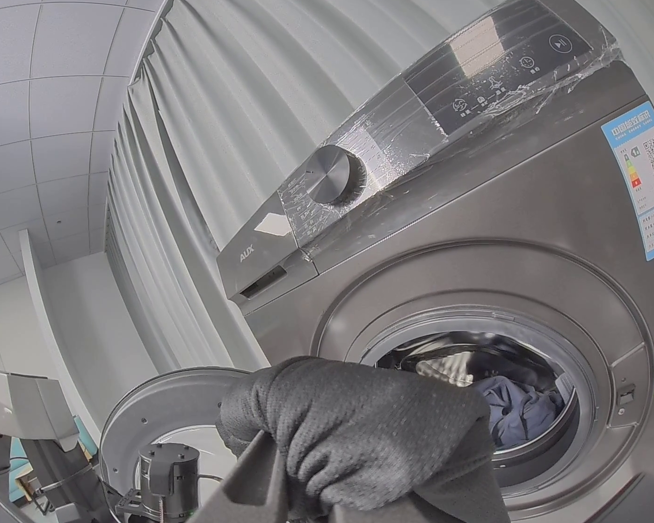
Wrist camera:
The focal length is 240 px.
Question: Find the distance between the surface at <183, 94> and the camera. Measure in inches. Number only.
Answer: 44.7

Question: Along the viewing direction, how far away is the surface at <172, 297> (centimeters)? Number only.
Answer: 147.9

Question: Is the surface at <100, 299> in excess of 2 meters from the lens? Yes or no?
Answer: yes

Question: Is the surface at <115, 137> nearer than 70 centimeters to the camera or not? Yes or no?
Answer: no

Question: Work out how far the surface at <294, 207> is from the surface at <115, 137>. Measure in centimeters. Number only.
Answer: 264.4

